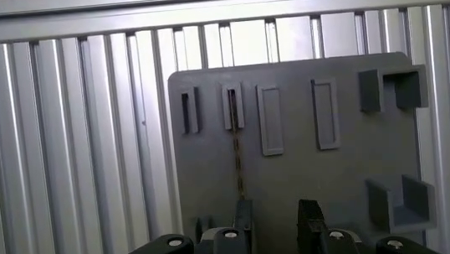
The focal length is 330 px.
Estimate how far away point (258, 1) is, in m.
0.284
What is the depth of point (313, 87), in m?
0.272
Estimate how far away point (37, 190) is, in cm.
27.4
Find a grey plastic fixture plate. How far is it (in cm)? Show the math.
Location: (327, 125)
Opposite edges: (179, 190), (418, 168)
Span in pixels = sqrt((418 - 179)^2 + (190 - 168)^2) = 240 px
Actual span ≈ 20.7 cm
Distance = focal length * actual span / span in pixels = 330 * 20.7 / 240 = 28.5 cm
